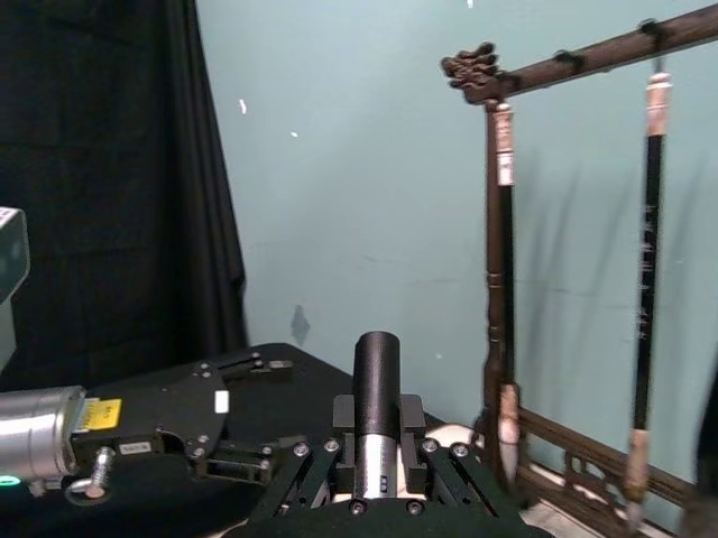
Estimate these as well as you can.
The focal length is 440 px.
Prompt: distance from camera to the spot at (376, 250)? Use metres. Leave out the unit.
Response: 0.60

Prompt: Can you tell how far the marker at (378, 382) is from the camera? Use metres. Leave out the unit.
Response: 0.16

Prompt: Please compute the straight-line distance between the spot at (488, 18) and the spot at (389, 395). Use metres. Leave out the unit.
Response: 0.40

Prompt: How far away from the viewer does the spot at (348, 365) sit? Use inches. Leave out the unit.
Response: 27

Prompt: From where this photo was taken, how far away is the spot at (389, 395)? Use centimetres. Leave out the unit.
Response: 16

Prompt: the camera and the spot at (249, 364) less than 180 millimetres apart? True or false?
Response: False.

